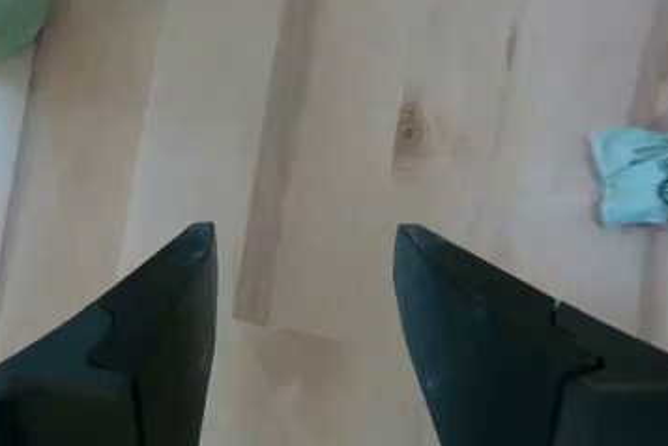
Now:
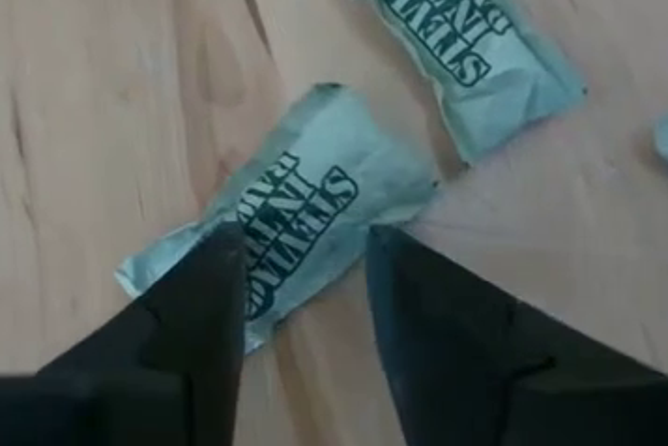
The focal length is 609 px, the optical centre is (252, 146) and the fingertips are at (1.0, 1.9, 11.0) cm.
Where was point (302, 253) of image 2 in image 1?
out of view
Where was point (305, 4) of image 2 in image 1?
out of view
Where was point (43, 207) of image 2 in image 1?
[515, 99]
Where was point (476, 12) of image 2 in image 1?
out of view
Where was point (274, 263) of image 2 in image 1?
out of view
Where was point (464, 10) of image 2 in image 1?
out of view
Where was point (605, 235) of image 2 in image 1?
out of view
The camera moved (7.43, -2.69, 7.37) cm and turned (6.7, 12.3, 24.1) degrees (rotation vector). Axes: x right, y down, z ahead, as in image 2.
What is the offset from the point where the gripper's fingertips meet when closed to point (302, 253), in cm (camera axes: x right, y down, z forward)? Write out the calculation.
Match in image 1: out of view, so can't triangulate
Estimated depth: about 10.5 cm
Right of the camera = (x - centre x) * depth / focal length = (302 - 252) * 10.5 / 609 = 0.9 cm
Down from the camera = (y - centre y) * depth / focal length = (253 - 146) * 10.5 / 609 = 1.8 cm
Offset = (right, down, depth) - fingertips = (0.9, 1.8, 10.5) - (1.0, 1.9, 11.0) = (-0.1, -0.1, -0.5) cm
Between the fingers? yes
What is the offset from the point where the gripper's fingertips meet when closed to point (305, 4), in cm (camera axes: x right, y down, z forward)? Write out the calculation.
Match in image 1: out of view, so can't triangulate
Estimated depth: about 12.4 cm
Right of the camera = (x - centre x) * depth / focal length = (305 - 252) * 12.4 / 609 = 1.1 cm
Down from the camera = (y - centre y) * depth / focal length = (4 - 146) * 12.4 / 609 = -2.9 cm
Offset = (right, down, depth) - fingertips = (1.1, -2.9, 12.4) - (1.0, 1.9, 11.0) = (0.1, -4.8, 1.4) cm
Between the fingers? no
